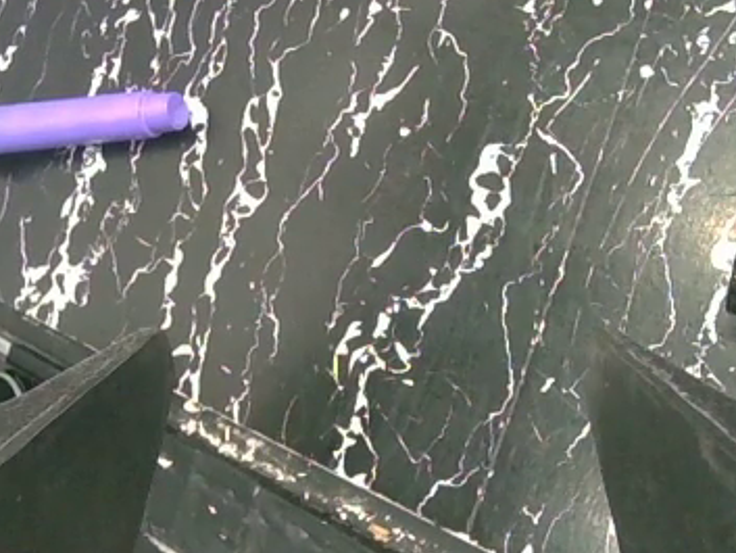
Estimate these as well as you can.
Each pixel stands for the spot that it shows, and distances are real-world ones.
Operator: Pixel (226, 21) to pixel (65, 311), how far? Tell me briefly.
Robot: 23.1 cm
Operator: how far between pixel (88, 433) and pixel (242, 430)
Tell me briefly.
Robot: ~39.7 cm
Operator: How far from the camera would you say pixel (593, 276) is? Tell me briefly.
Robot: Around 40.9 cm.
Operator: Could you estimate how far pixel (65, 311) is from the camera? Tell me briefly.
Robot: That's 58.0 cm.
